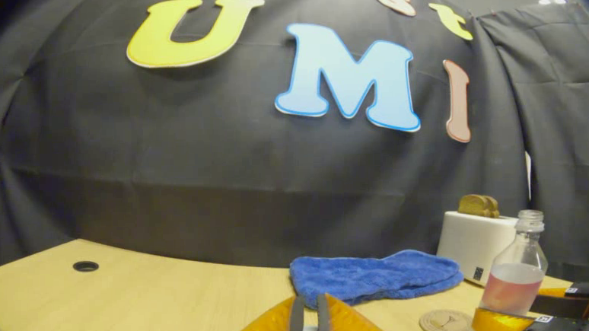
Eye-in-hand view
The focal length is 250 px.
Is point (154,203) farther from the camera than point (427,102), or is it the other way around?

My answer is point (427,102).

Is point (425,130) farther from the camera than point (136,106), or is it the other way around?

My answer is point (425,130).

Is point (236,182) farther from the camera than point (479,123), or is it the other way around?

My answer is point (479,123).

